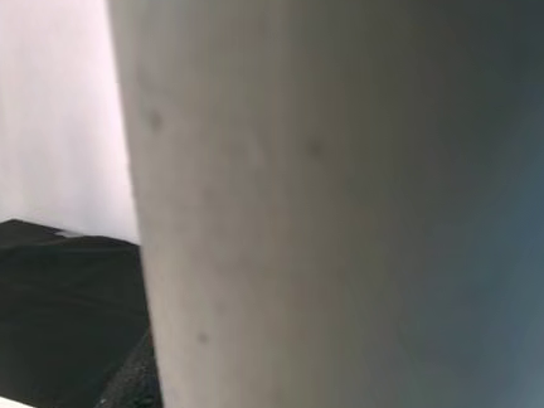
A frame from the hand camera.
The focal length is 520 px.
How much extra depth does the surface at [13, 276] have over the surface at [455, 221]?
Around 749 mm, I think.

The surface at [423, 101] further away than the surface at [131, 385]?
no

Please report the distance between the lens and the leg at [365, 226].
Looks like 47 mm.

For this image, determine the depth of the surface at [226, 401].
56 mm, roughly.

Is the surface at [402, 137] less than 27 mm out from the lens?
no

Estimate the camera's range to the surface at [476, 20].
Approximately 44 mm.

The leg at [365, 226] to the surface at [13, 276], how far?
Around 863 mm, point to point.

